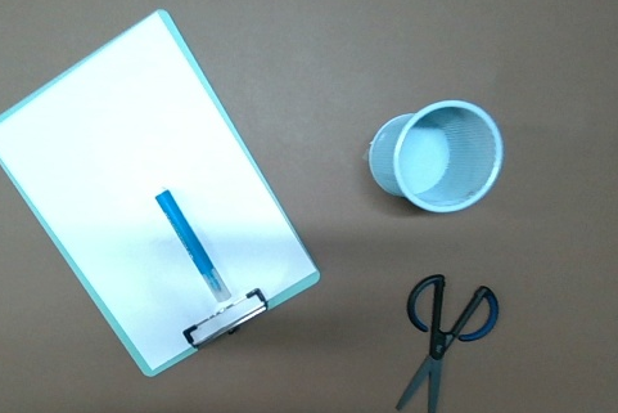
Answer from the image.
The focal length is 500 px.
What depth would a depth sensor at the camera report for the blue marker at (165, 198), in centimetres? approx. 49.4 cm
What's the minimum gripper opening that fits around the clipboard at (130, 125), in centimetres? approx. 22.1 cm
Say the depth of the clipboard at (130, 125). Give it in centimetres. approx. 49.4 cm
